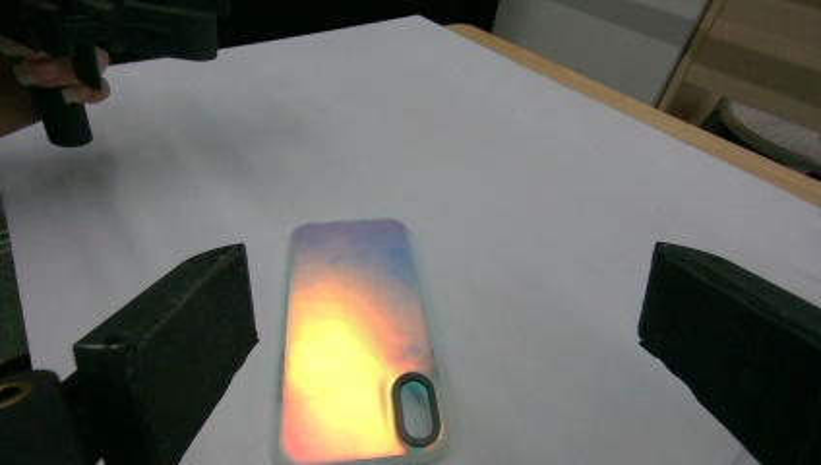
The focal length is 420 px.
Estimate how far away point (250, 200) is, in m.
0.293
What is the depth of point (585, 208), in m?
0.318
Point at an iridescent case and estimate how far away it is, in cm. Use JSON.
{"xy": [361, 400], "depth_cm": 19.7}
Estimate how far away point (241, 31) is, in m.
1.202
